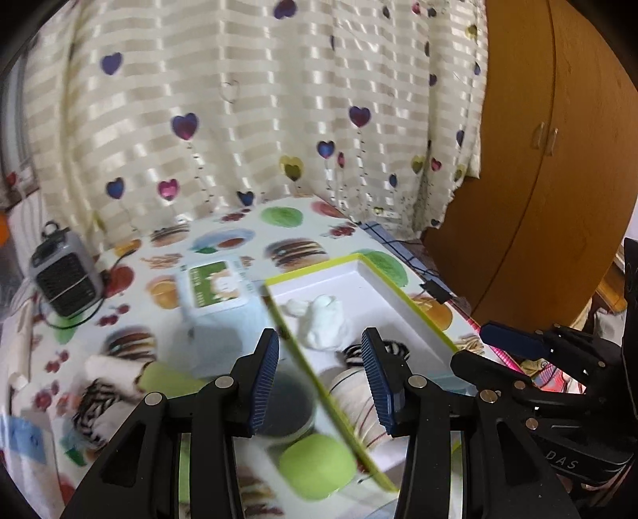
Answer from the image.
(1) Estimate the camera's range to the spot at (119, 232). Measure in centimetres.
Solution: 41.5 cm
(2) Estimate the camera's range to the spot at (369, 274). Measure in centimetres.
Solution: 36.2 cm
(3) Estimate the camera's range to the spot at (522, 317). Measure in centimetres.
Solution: 72.3 cm
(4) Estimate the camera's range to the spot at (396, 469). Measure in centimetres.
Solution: 16.6 cm
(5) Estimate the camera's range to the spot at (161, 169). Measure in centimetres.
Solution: 41.6 cm
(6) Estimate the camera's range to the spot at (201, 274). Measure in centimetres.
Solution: 26.7 cm
